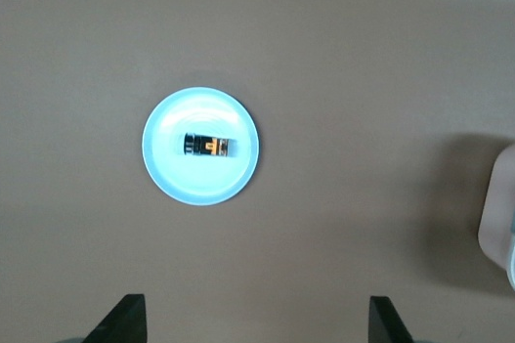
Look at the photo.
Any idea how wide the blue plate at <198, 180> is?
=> 18.2 cm
